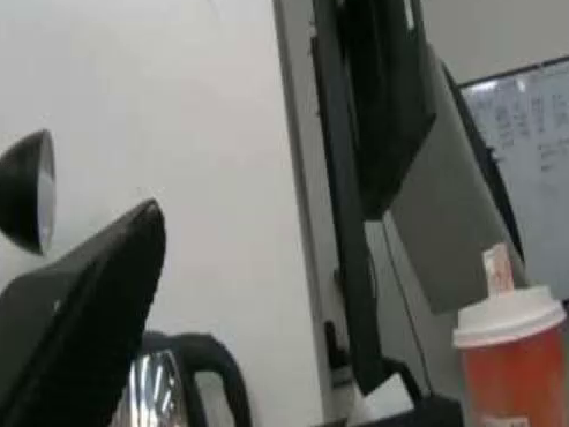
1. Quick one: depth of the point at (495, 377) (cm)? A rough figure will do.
I'd say 41 centimetres.
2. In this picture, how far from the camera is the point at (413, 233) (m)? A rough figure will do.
I'd say 2.08 metres.
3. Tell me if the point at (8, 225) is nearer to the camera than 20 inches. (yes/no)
No
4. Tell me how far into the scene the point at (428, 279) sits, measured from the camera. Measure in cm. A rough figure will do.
The depth is 213 centimetres.
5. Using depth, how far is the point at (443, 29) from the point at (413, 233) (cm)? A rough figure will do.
I'd say 152 centimetres.
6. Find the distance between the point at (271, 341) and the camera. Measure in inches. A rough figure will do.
Its depth is about 35 inches.
